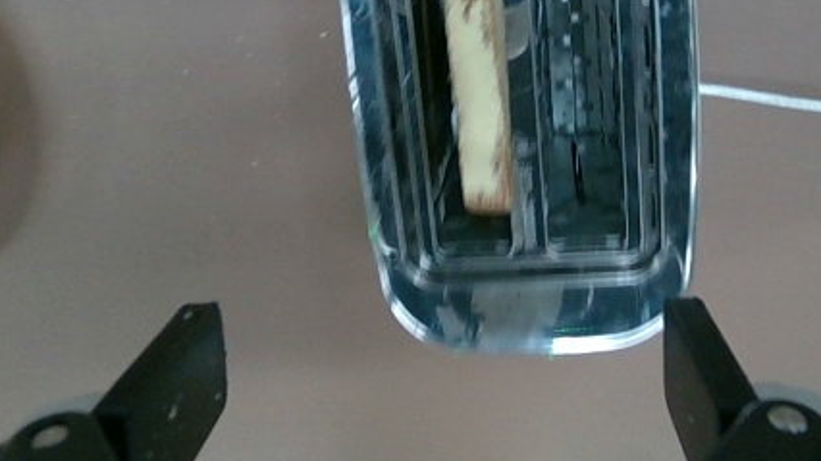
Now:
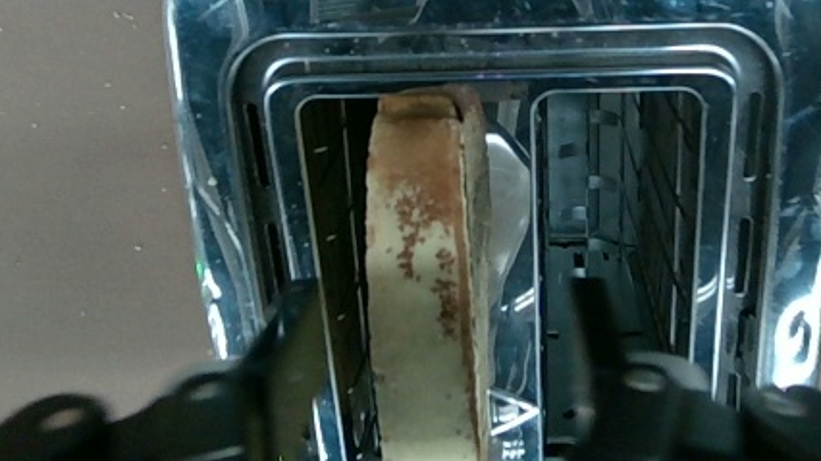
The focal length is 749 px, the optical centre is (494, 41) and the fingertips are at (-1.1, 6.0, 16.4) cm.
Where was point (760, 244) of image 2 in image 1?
[653, 37]
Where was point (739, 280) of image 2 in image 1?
[646, 63]
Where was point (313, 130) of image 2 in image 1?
out of view
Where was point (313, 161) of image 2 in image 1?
[411, 0]
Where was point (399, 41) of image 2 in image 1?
out of view
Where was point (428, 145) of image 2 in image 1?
out of view
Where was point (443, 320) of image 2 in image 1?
[484, 41]
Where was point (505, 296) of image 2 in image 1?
[516, 73]
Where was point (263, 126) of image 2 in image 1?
out of view
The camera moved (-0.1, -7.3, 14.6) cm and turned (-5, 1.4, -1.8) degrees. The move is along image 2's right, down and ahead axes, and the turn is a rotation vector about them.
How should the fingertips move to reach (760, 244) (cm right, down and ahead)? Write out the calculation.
Match in image 1: (653, 37)
Lens distortion: small
Without the rotation = (653, 37) rotated by (5, -1.4, 1.8) degrees = (636, -24)
Disparity in y = -24 - 244 = -268 px
Pixels from centre = -24 - 41 = -65 px
Depth = (focal length * move down - pixels from centre * move ahead) / disparity = (749 * (-7.3) - (-65) * 14.6) / (-268) = (-5467.7 - (-949)) / (-268) = -4518.7 / (-268) = 16.9 cm
Right of the camera = (x - centre x) * depth / focal length = (760 - 494) * 16.9 / 749 = 6.0 cm
Down from the camera = (y - centre y) * depth / focal length = (244 - 41) * 16.9 / 749 = 4.6 cm
Offset = (right, down, depth) - fingertips = (6.0, 4.6, 16.9) - (-1.1, 6.0, 16.4) = (7.1, -1.4, 0.5) cm
Would the fingertips close on that exact spot? no
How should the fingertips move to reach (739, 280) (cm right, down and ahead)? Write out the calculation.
Match in image 1: (646, 63)
Lens distortion: small
Without the rotation = (646, 63) rotated by (5, -1.4, 1.8) degrees = (627, 2)
Disparity in y = 2 - 280 = -278 px
Pixels from centre = 2 - 41 = -39 px
Depth = (focal length * move down - pixels from centre * move ahead) / disparity = (749 * (-7.3) - (-39) * 14.6) / (-278) = (-5467.7 - (-569.4)) / (-278) = -4898.3 / (-278) = 17.6 cm
Right of the camera = (x - centre x) * depth / focal length = (739 - 494) * 17.6 / 749 = 5.8 cm
Down from the camera = (y - centre y) * depth / focal length = (280 - 41) * 17.6 / 749 = 5.6 cm
Offset = (right, down, depth) - fingertips = (5.8, 5.6, 17.6) - (-1.1, 6.0, 16.4) = (6.9, -0.4, 1.2) cm
Would the fingertips close on that exact spot? no
